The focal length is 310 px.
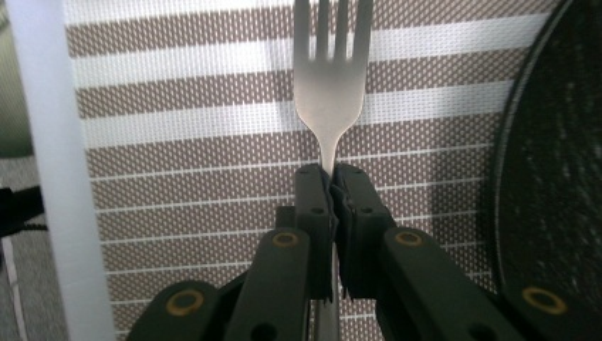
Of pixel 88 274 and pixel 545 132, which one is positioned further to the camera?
pixel 88 274

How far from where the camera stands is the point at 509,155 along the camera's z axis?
0.096 meters

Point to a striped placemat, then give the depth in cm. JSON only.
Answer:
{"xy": [178, 212], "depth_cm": 12.2}

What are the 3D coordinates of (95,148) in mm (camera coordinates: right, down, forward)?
(-79, -8, 118)

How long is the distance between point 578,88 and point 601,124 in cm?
1.7

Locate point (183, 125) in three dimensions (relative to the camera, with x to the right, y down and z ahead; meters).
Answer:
(-0.044, -0.017, 0.117)

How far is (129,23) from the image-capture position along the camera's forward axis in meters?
0.112

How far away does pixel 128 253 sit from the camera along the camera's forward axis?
0.124 metres

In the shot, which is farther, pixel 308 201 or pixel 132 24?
pixel 132 24

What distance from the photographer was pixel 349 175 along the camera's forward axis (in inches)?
3.65

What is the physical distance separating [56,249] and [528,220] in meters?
0.179

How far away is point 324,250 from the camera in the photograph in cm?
7.2

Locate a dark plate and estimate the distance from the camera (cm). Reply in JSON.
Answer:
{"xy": [561, 178], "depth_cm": 10.4}

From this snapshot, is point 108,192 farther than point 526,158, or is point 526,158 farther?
point 108,192

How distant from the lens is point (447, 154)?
4.64 inches

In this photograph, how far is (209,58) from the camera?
0.113 meters

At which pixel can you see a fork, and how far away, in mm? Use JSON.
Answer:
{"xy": [331, 77], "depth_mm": 90}

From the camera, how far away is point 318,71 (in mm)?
90

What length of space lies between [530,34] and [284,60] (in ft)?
0.297

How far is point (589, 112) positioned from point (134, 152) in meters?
0.162
